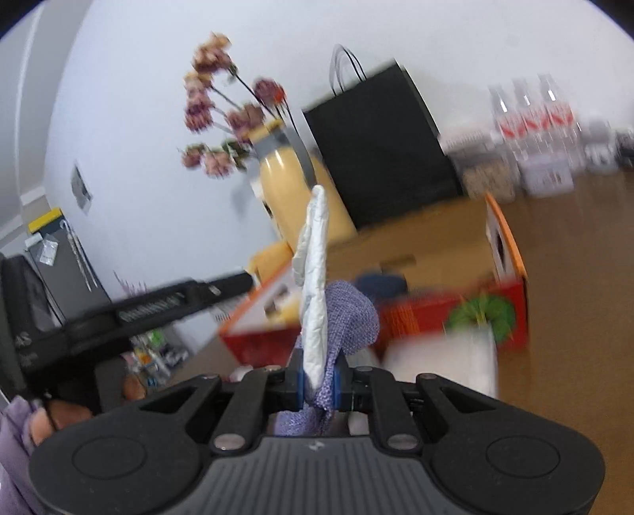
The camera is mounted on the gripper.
- Which one's further back, the surface at (69, 298) or the purple knitted cloth? If it isn't there, say "none".
- The surface at (69, 298).
- Where in the image do you see the flat white crinkled packet, and how far from the camera (in centimetres)? If it isn't there, say "none".
- (315, 254), 12 cm
- How far is the surface at (355, 65) away from the box at (420, 246)? Roughly is fine. If it isn't there, say "none".
- 48 cm.
